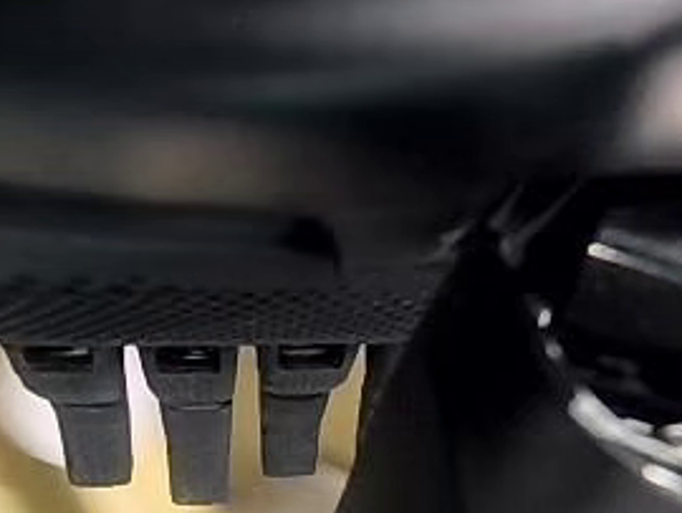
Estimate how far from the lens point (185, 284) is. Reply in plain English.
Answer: Point (185, 284) sits 7.0 centimetres from the camera.
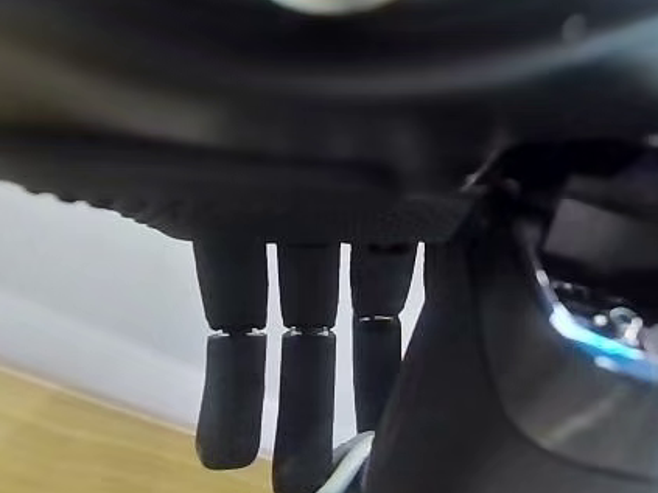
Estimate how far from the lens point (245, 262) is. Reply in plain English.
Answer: Point (245, 262) sits 12.6 centimetres from the camera.
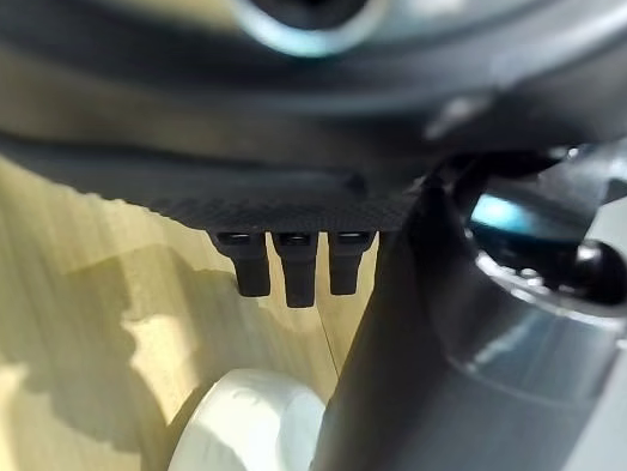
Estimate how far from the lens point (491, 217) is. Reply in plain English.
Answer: Point (491, 217) sits 5.3 centimetres from the camera.
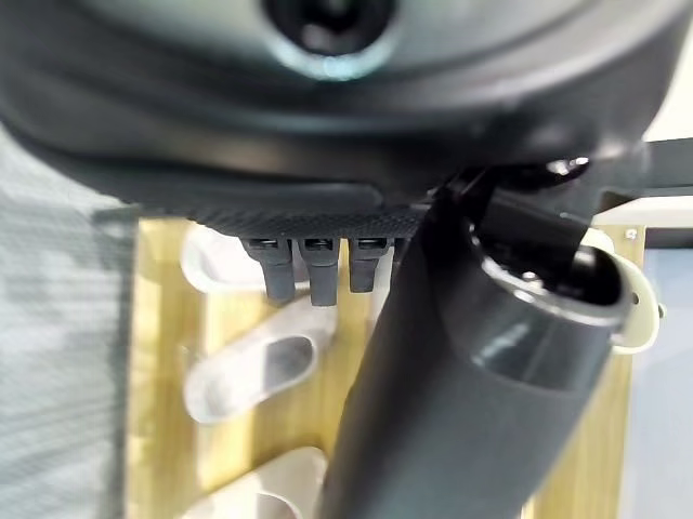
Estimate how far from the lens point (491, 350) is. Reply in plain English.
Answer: Point (491, 350) sits 5.1 centimetres from the camera.
